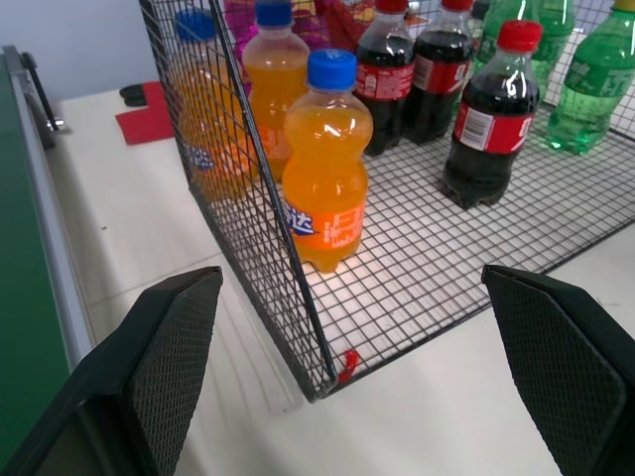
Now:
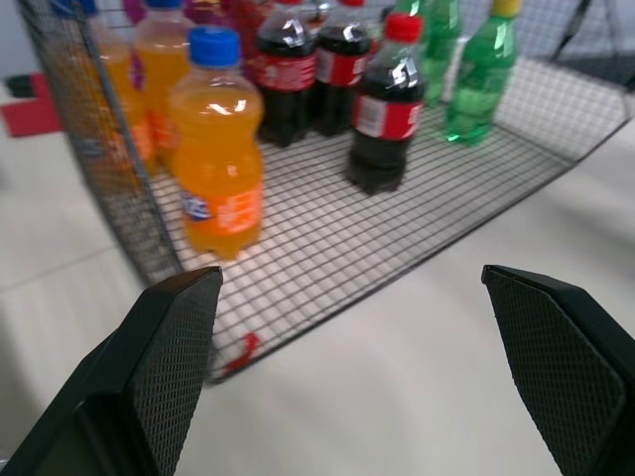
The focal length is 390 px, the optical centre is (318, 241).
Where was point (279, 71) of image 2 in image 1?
[378, 81]
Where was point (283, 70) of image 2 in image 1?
[382, 80]
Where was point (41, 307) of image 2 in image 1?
hidden
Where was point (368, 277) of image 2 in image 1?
[468, 297]
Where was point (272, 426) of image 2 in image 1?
[375, 447]
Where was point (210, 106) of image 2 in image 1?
[325, 128]
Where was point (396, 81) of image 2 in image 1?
[508, 93]
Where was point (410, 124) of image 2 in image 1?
[520, 137]
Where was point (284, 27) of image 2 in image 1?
[386, 36]
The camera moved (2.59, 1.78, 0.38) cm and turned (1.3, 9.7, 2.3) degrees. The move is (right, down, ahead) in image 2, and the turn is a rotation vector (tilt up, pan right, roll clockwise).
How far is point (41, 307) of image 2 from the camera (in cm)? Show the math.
In image 1: hidden, so can't triangulate
Estimated depth ≈ 25.8 cm
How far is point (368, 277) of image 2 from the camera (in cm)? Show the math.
In image 1: (468, 297)
Lens distortion: small
With the camera's turn undone = (468, 297) rotated by (-1.3, -9.7, -2.3) degrees = (399, 299)
Shift in x = 399 − 368 = 31 px
Pixels from centre = 399 − 318 = 81 px
Depth = (focal length × move right − pixels from centre × move ahead) ÷ shift = (390 × 2.59 − 81 × 0.38) ÷ 31 = (1010.1 − 30.78) ÷ 31 = 979.32 ÷ 31 = 31.6 cm
